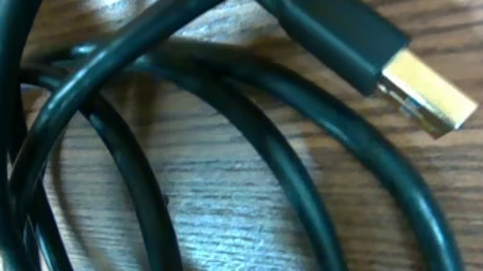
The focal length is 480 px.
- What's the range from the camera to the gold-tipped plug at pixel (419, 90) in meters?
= 0.065
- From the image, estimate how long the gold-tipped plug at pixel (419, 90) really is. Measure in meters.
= 0.013
